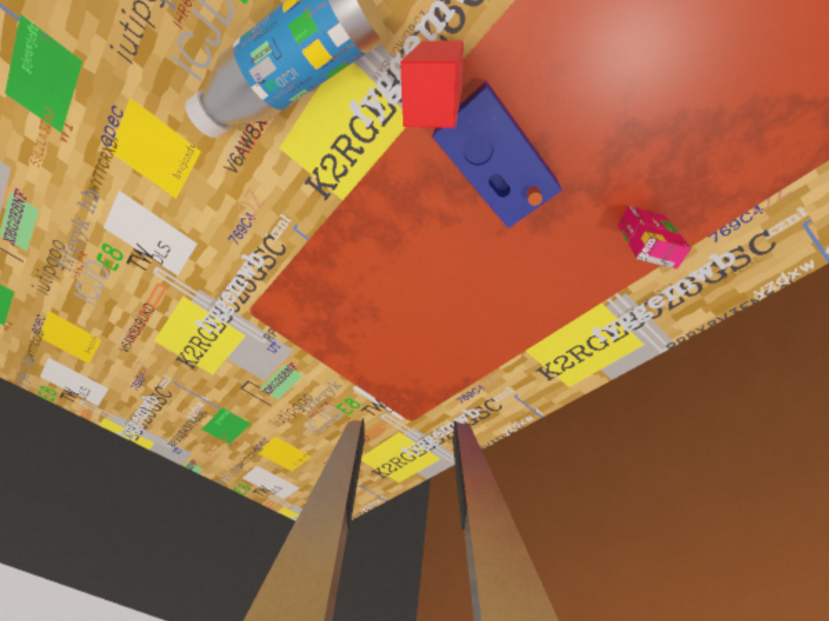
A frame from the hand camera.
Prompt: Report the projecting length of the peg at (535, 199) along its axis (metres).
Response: 0.013 metres

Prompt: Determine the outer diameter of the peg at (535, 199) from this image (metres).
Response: 0.010 metres

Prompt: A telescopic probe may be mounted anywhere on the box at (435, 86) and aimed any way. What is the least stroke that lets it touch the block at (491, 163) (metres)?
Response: 0.006 metres

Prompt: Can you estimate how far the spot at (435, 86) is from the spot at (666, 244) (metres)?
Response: 0.201 metres

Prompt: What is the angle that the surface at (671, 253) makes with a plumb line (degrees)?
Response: 89 deg

